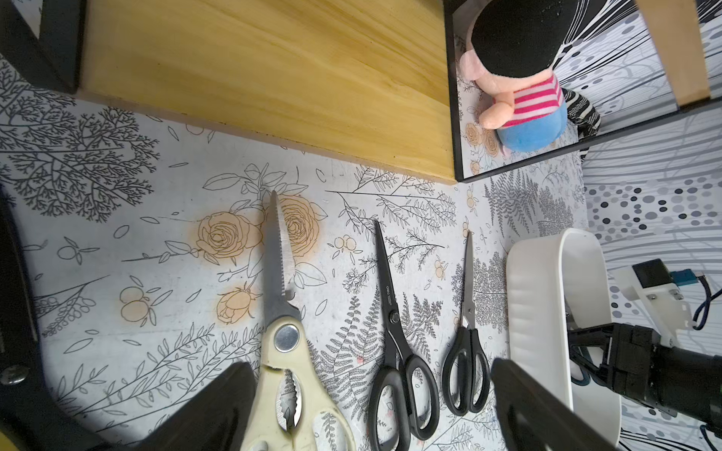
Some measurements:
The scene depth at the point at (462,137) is 12.0 in.
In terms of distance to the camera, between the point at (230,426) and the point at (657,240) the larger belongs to the point at (657,240).
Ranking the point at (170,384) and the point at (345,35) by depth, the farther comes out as the point at (345,35).
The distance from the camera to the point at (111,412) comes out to 4.8 in.
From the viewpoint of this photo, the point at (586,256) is 14.3 in away.
